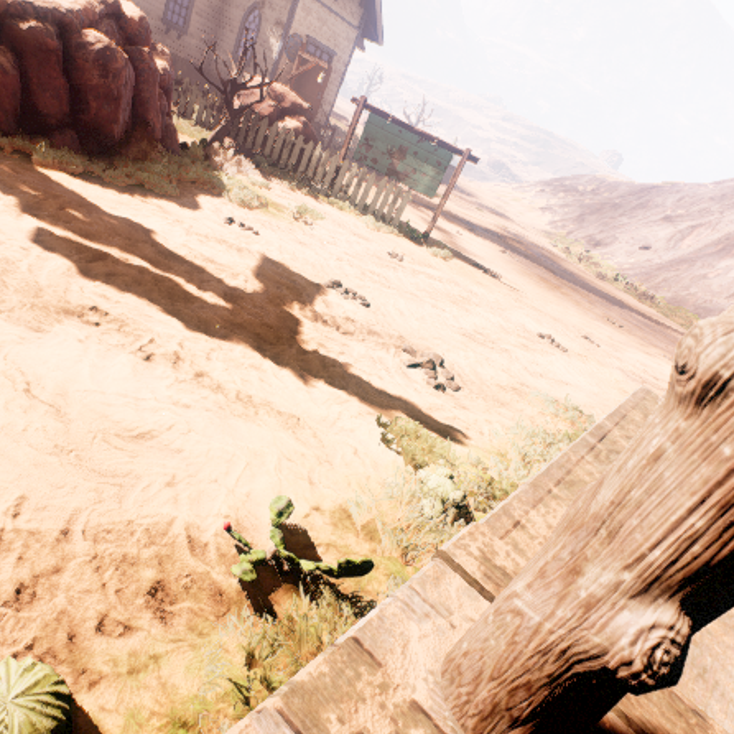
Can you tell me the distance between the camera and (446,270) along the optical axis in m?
11.8

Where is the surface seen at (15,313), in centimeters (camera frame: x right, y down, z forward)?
(-230, -34, 340)

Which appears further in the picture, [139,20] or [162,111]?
[162,111]

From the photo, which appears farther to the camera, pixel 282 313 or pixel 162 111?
pixel 162 111

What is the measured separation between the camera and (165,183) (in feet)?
25.1

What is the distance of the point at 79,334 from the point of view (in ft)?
11.4

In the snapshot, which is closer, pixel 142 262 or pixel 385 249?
pixel 142 262

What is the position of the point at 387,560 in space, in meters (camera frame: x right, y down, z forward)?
(0.11, 1.08, 2.85)

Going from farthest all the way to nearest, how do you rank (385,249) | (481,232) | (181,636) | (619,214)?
(619,214)
(481,232)
(385,249)
(181,636)

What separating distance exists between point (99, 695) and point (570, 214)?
61.2 metres

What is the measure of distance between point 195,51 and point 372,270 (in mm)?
20237

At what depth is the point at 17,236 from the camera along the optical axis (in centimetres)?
440

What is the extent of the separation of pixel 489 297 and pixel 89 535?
10.1 meters

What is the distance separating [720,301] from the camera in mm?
32418

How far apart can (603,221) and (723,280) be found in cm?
2213

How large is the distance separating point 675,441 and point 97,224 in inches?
226

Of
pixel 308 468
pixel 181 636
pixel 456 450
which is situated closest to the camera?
pixel 181 636

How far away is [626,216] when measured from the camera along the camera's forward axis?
53.2m

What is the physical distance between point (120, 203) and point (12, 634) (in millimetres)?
5653

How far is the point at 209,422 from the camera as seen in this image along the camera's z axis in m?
3.28

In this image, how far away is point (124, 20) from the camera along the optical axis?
8166 millimetres

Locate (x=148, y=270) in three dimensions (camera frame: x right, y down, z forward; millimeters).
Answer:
(-2037, -882, 4925)

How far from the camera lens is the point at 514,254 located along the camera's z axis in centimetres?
2212
